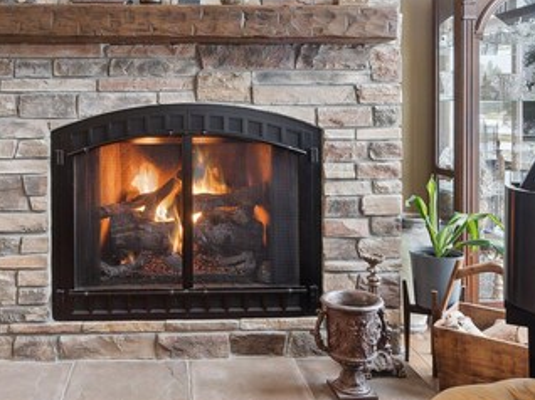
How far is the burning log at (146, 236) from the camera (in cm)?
283.8
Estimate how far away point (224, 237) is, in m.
2.846
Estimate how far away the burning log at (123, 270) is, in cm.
282.8
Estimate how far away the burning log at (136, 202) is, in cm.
283.4
